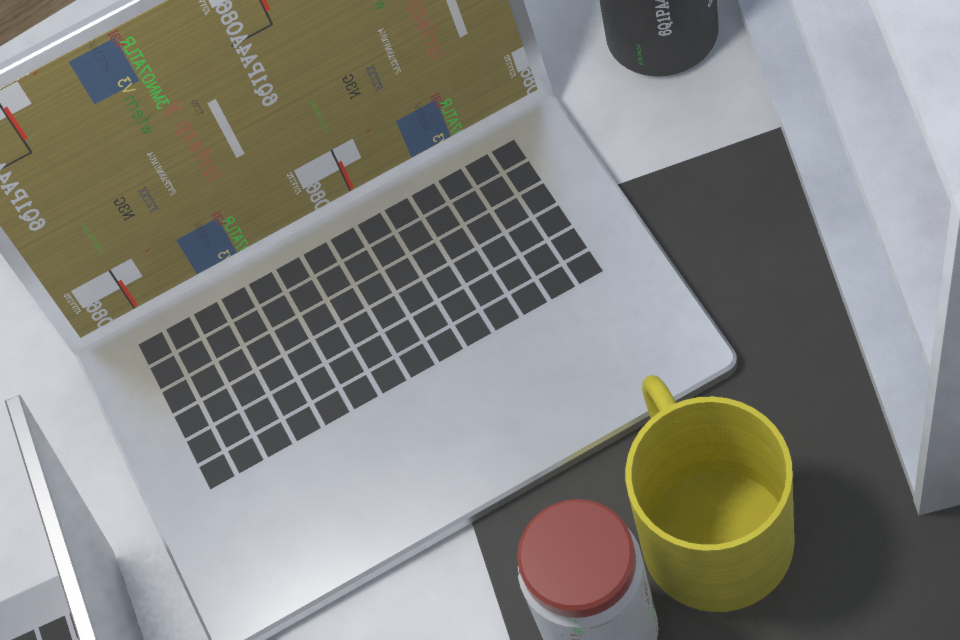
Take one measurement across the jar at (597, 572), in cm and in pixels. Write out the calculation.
Physical size ≈ 6.1 cm
Endpoints: (523, 591), (642, 562)
Apparent size = √((642 − 523)² + (591 − 562)²) = 122 px
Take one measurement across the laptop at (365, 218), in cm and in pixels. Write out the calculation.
Physical size ≈ 33.7 cm
Endpoints: (86, 377), (562, 107)
Apparent size = √((562 − 86)² + (377 − 107)²) = 547 px
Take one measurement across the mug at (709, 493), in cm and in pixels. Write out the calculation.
Physical size ≈ 8.4 cm
Endpoints: (628, 493), (792, 493)
Apparent size = 792 − 628 = 164 px
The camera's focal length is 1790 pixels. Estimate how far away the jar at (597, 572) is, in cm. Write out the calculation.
Distance = focal length × physical size / apparent size = 1790 × 6.1 / 122 = 89.5 cm
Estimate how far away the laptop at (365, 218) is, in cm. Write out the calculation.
Distance = focal length × physical size / apparent size = 1790 × 33.7 / 547 = 110.3 cm
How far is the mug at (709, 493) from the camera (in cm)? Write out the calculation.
Distance = focal length × physical size / apparent size = 1790 × 8.4 / 164 = 91.7 cm
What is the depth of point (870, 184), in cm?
88.5
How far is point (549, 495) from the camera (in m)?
1.01
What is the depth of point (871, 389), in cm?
101.2
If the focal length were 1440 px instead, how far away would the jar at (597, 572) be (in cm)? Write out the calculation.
Distance = focal length × physical size / apparent size = 1440 × 6.1 / 122 = 72.0 cm
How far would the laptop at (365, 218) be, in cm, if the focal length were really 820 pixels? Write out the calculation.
Distance = focal length × physical size / apparent size = 820 × 33.7 / 547 = 50.5 cm
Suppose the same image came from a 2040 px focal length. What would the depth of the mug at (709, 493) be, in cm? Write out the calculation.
Distance = focal length × physical size / apparent size = 2040 × 8.4 / 164 = 104.5 cm
